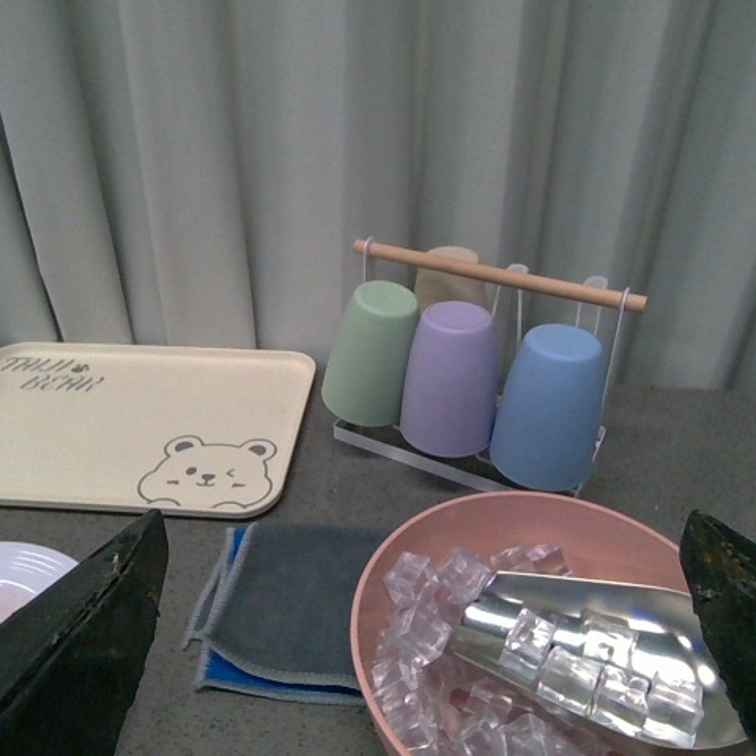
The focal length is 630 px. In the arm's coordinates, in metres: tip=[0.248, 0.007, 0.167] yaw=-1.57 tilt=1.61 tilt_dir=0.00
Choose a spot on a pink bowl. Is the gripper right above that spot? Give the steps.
Pink bowl: at (605, 544)
Spot straight below the gripper: below the picture
Error right in the picture ≈ 0.135 m
Error up in the picture ≈ 0.213 m
Picture right, in the arm's axes = (cos(yaw), sin(yaw)) = (cos(-1.57), sin(-1.57)) = (0.001, -1.000)
Picture up, in the arm's axes = (-sin(yaw), cos(yaw)) = (1.000, 0.001)
Move = error right × picture right + error up × picture up = 0.135 × (0.001, -1.000) + 0.213 × (1.000, 0.001) = (0.213, -0.135) m
Target = tip + move = (0.248, 0.007) + (0.213, -0.135) = (0.461, -0.128) m
Length of the move = √(0.213² + (-0.135)²) = 0.252 m
Lined up (within 0.02 m)? 0.252 ≥ 0.02, so no
